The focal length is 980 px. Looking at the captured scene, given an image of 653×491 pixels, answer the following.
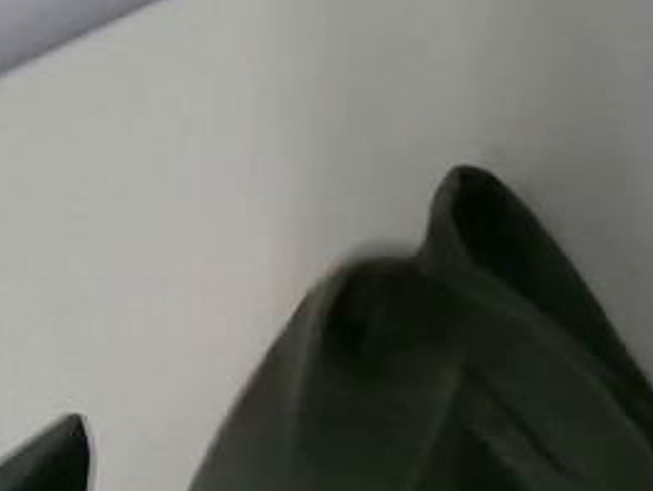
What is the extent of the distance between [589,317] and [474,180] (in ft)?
0.169

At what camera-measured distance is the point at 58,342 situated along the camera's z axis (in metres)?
0.385

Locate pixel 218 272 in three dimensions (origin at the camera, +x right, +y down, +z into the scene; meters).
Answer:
(-0.039, 0.009, 0.342)

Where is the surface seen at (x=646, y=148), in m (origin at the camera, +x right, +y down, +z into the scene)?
(0.086, -0.027, 0.266)

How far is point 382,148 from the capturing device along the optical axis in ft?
1.016

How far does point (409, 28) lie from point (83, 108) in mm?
145

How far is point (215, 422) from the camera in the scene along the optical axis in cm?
33.9

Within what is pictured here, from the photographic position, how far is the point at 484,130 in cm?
29.2

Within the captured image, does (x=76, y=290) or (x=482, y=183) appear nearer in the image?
(x=482, y=183)

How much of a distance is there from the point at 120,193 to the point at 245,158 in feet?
0.199

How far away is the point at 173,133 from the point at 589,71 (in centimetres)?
15.4

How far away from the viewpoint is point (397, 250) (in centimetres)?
30.4

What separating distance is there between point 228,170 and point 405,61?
7.6cm

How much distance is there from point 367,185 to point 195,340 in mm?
88

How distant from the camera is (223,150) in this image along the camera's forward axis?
0.345 m

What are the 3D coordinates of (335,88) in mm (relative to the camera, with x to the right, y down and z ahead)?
(2, -52, 321)

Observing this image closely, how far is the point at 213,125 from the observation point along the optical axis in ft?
1.141

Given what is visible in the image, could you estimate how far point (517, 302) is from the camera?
0.267m

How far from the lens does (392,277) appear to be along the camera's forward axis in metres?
0.294
